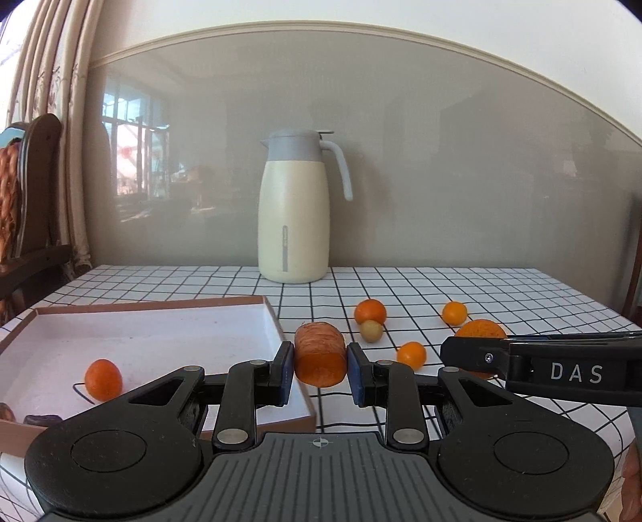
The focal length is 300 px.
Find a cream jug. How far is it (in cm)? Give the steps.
Position in the image: (295, 209)
Endpoints: (302, 283), (308, 129)
Span in pixels = sqrt((308 - 302)^2 + (283 - 129)^2) = 154 px
True span: about 26.9 cm
Depth = focal length * true span / span in pixels = 300 * 26.9 / 154 = 52.4 cm
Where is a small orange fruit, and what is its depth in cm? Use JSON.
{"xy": [103, 380], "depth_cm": 19.8}
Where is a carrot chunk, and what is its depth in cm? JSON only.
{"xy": [320, 353], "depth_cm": 13.2}
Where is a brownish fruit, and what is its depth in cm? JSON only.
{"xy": [370, 330], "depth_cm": 34.3}
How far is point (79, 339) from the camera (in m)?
0.289
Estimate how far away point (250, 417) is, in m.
0.069
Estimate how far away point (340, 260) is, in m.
0.663
